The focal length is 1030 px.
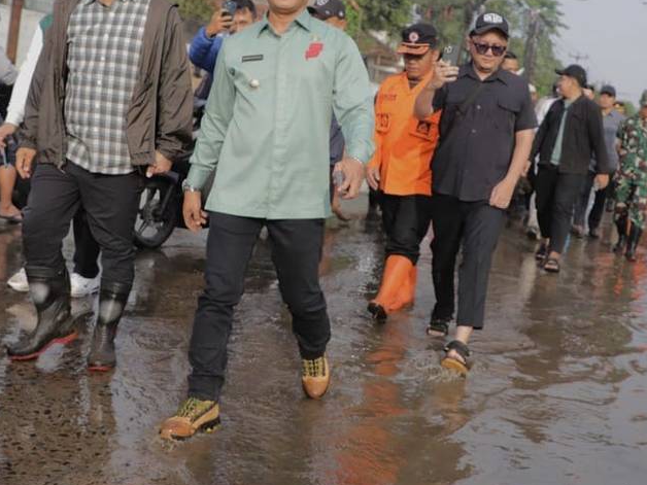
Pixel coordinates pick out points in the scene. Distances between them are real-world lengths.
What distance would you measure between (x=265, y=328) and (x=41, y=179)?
1.70 meters

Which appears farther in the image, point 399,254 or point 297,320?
point 399,254

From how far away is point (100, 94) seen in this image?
4459 mm

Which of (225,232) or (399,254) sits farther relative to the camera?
(399,254)

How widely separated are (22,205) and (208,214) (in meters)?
4.15

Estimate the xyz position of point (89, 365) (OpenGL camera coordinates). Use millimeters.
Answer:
(-1043, -543, -4715)

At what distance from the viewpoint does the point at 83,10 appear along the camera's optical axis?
178 inches

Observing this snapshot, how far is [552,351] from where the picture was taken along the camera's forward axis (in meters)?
6.21

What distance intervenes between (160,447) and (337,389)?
1180 mm

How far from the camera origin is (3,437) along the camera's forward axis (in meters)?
3.83

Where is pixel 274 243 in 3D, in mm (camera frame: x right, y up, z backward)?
(-202, -3, -4307)

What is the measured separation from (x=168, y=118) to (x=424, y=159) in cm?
220

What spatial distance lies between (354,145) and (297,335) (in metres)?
0.89

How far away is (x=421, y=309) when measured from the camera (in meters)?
7.03

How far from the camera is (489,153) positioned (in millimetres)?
5627

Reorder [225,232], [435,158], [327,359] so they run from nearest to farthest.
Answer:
1. [225,232]
2. [327,359]
3. [435,158]

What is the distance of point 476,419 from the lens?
4.68 meters

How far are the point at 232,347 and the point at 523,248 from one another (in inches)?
245

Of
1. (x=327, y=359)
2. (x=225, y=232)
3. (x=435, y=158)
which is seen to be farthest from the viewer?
(x=435, y=158)

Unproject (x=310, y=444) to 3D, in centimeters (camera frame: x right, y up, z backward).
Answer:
(-5, -79, -410)

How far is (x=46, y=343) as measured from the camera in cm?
481

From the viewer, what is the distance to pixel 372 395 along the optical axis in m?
4.84

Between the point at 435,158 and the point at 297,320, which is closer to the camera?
the point at 297,320
